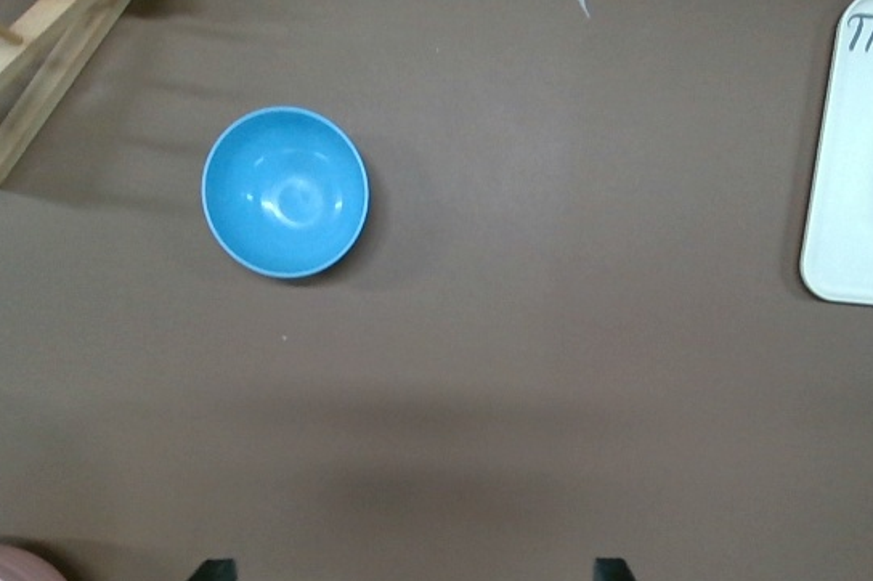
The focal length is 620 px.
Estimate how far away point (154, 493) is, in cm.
57.9
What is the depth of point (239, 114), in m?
0.538
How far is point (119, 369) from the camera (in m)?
0.565
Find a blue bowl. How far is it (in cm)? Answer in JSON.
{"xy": [284, 183], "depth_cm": 53.0}
